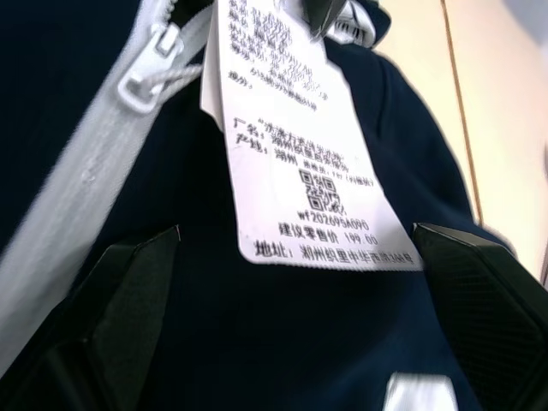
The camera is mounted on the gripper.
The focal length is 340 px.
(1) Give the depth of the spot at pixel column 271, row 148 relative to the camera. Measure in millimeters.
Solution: About 95 millimeters
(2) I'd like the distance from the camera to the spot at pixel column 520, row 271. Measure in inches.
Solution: About 2.6 inches
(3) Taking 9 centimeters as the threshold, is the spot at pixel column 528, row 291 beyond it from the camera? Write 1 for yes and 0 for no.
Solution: 0
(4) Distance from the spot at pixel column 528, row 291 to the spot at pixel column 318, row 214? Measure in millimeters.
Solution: About 50 millimeters
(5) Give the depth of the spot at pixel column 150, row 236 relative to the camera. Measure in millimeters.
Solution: About 79 millimeters
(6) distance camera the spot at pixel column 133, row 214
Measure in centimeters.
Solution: About 8.9 centimeters
